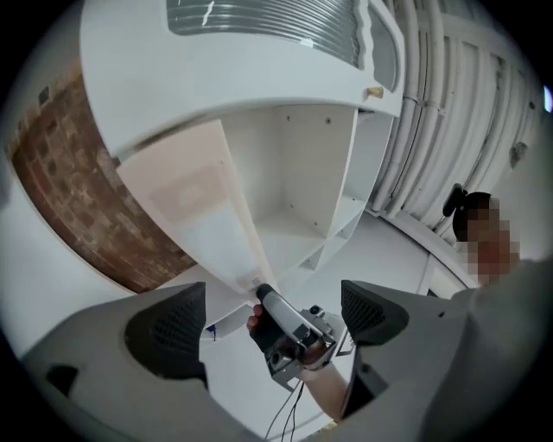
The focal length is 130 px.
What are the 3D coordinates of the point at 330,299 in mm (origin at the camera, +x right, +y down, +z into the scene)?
(411, 613, 876)

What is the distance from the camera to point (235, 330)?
1.570ft

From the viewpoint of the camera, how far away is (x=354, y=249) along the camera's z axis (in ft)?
3.731

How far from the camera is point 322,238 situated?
0.445 meters

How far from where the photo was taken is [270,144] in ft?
1.214

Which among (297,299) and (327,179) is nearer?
(327,179)

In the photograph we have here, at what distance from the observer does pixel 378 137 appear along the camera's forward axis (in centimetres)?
36.9

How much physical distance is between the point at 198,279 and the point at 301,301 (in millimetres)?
786

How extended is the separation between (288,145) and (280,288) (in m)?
0.618

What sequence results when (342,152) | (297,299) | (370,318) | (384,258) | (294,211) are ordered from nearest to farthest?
(370,318) < (342,152) < (294,211) < (297,299) < (384,258)

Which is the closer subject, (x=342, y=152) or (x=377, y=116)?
(x=342, y=152)

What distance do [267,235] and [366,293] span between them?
0.416 metres

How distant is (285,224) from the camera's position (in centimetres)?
50.4

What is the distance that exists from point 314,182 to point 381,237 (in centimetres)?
135.7

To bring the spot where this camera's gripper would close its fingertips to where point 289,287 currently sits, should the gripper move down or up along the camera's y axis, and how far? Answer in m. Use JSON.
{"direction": "down", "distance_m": 0.286}

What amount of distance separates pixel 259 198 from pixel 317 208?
0.686 ft

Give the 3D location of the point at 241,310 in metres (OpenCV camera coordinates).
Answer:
(-0.173, 0.437, 0.544)

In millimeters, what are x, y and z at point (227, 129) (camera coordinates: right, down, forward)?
(-124, -226, 276)

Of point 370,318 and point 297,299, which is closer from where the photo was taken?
point 370,318

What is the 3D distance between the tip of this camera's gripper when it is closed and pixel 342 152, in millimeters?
268

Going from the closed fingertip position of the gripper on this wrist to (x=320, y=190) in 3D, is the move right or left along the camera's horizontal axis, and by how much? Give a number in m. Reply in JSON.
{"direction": "right", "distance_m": 0.115}

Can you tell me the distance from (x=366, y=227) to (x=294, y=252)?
1.283m

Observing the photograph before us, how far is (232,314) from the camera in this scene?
52.9cm

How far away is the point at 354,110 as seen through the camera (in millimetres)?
168

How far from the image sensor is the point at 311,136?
0.917ft

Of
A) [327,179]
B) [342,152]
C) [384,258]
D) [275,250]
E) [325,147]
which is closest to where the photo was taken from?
[342,152]

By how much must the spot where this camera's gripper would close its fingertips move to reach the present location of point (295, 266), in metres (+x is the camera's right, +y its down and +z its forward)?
(0.048, 0.094, 0.288)
